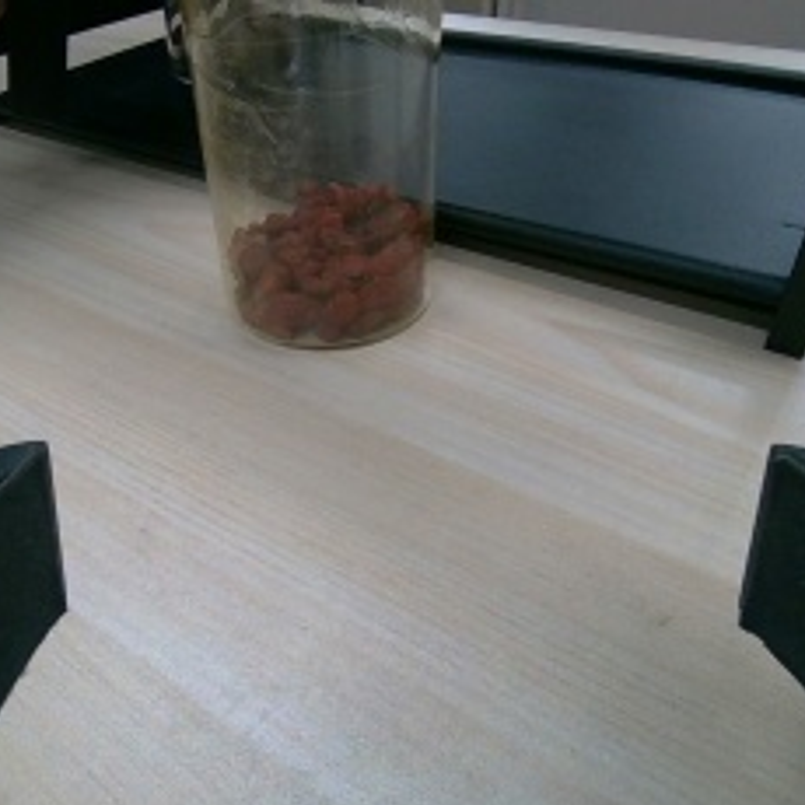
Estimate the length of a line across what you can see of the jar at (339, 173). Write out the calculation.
Actual span ≈ 6.2 cm
Opposite edges: (208, 173), (432, 173)
Span in pixels = 432 - 208 = 224 px
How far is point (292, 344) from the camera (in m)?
0.22
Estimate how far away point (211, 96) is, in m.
0.19
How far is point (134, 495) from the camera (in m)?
0.18
